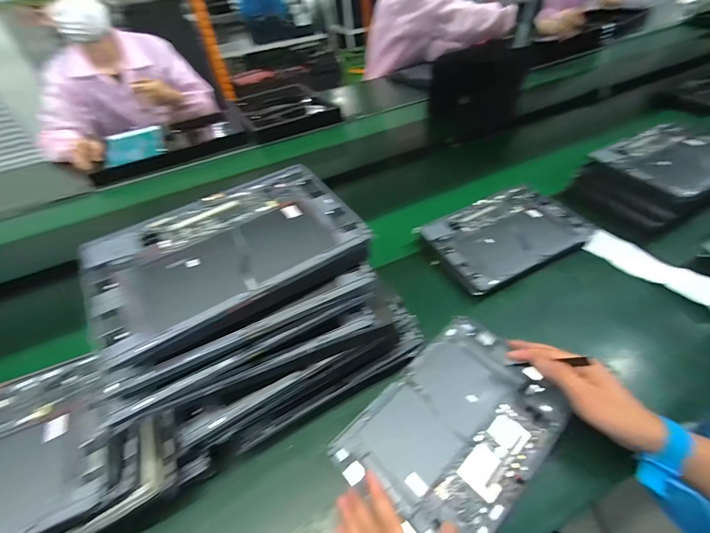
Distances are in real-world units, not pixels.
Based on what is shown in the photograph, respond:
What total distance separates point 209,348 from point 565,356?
0.37 metres

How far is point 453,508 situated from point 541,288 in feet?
1.21

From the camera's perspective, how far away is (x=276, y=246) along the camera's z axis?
340 millimetres

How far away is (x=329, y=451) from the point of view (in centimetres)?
37.1

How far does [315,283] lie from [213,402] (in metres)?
0.16

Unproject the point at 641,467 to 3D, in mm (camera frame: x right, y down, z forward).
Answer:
(274, 192, 318)

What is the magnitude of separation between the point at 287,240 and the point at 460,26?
47.16 inches

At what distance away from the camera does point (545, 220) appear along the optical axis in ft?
1.95

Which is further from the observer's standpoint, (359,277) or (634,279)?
(634,279)

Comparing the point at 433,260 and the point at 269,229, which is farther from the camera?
the point at 433,260

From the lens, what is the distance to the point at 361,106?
6.891 ft

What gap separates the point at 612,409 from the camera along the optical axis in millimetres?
330

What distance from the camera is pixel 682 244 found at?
507 mm

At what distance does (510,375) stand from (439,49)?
1.21 metres

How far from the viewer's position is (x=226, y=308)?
0.30m

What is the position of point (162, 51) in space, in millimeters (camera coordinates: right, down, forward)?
(-642, -716, 1109)

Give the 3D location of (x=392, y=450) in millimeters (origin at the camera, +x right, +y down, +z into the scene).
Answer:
(43, 208, 376)

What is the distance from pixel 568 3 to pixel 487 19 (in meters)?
0.53

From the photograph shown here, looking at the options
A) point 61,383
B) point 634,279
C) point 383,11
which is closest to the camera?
point 61,383

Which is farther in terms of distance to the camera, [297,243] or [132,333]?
[297,243]

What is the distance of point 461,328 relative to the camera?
1.531 feet

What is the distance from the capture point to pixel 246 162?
100.8cm

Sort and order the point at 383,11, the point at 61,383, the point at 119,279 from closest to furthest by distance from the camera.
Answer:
1. the point at 119,279
2. the point at 61,383
3. the point at 383,11
